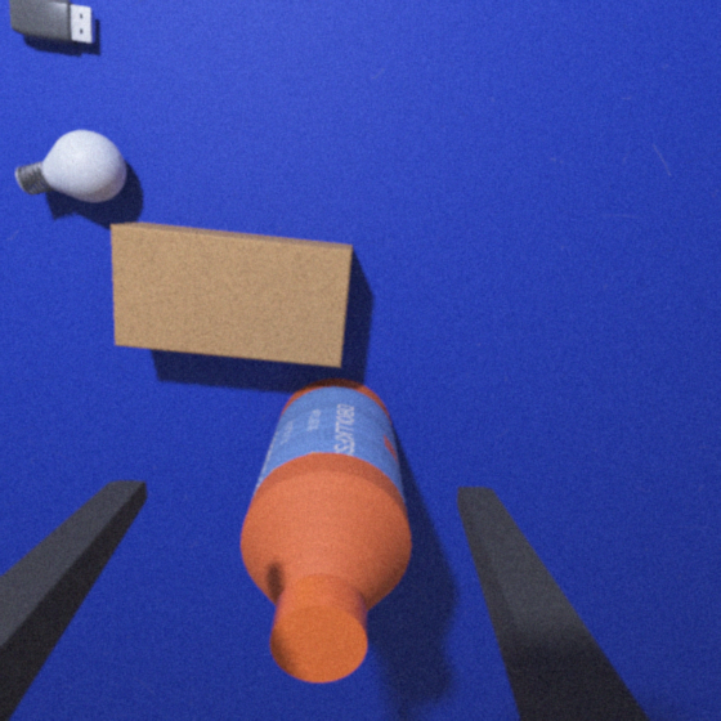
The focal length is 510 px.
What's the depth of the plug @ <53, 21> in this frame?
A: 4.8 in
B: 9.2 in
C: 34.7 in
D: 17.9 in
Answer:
B: 9.2 in
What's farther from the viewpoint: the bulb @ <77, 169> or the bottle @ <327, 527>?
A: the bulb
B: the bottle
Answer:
A: the bulb
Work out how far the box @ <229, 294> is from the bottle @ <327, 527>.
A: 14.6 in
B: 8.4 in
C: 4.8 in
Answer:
C: 4.8 in
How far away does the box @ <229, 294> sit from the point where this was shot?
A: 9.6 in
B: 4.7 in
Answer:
A: 9.6 in
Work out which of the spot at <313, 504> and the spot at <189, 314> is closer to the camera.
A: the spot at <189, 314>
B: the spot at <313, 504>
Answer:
B: the spot at <313, 504>
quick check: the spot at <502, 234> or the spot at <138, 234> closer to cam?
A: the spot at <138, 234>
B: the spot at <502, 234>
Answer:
A: the spot at <138, 234>
